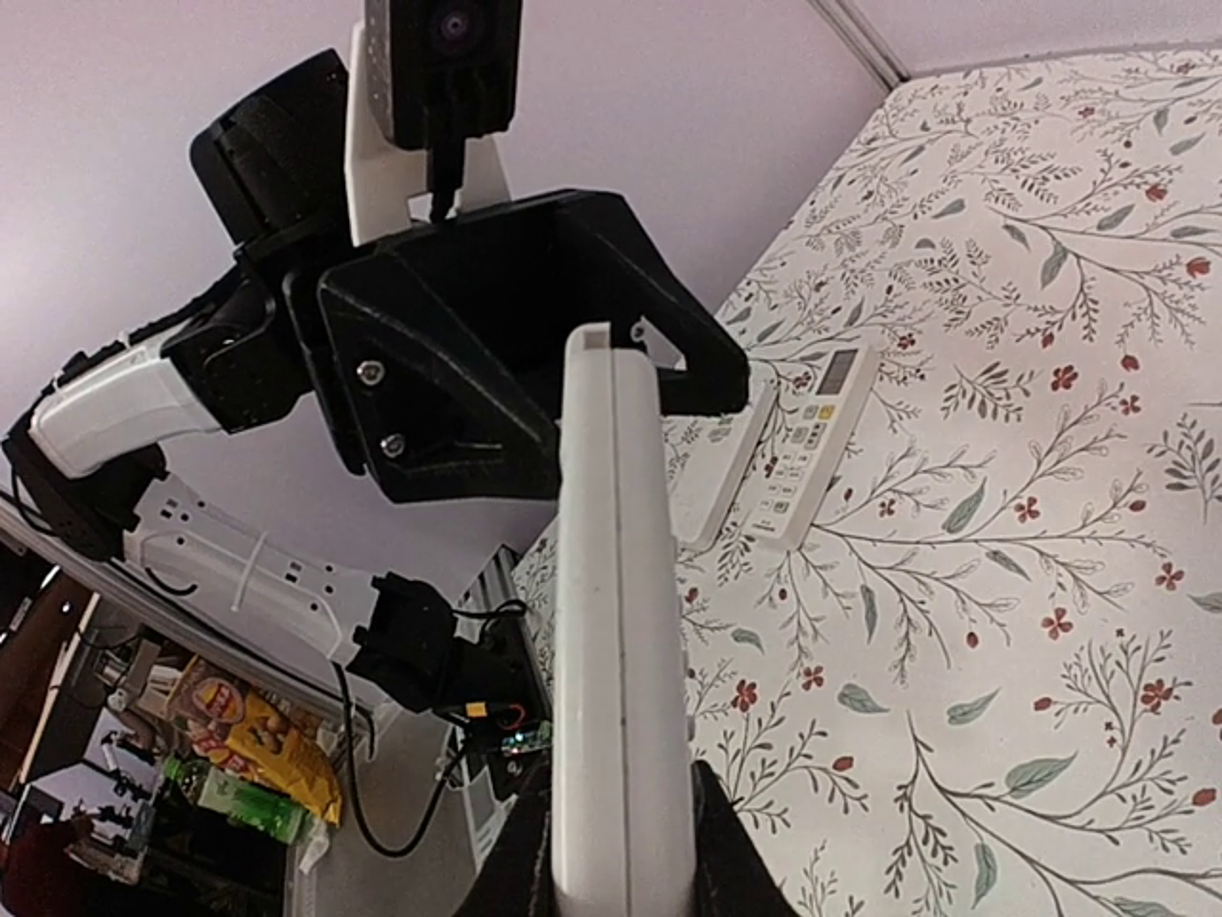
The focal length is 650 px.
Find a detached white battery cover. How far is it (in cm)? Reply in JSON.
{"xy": [621, 778], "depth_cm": 6.6}
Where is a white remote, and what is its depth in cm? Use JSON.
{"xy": [812, 447], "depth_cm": 39.3}
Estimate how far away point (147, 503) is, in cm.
38.1
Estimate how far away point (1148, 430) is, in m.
0.233
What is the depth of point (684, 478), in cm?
49.5
